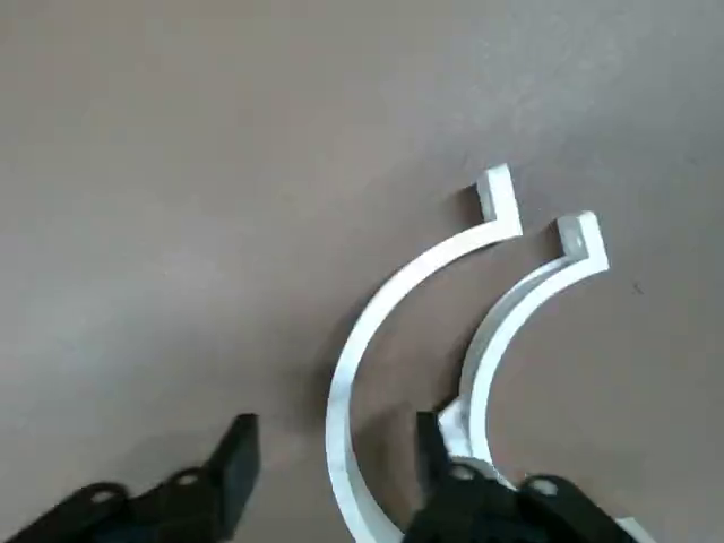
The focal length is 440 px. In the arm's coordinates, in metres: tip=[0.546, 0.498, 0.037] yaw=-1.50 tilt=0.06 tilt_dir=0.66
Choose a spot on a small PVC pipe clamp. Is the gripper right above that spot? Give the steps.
Small PVC pipe clamp: at (509, 324)
Going straight down, the gripper lands at: (342, 413)
Error right in the image ≈ 0.062 m
Error up in the image ≈ 0.035 m
Image right, in the arm's axes = (cos(yaw), sin(yaw)) = (cos(-1.50), sin(-1.50)) = (0.071, -0.997)
Image up, in the arm's axes = (-sin(yaw), cos(yaw)) = (0.997, 0.071)
Move = error right * image right + error up * image up = 0.062 * (0.071, -0.997) + 0.035 * (0.997, 0.071) = (0.039, -0.059) m
Target = tip + move = (0.546, 0.498) + (0.039, -0.059) = (0.585, 0.439) m
Length of the move = sqrt(0.039^2 + (-0.059)^2) = 0.071 m
Lined up (within 0.02 m)? 0.071 >= 0.02, so no
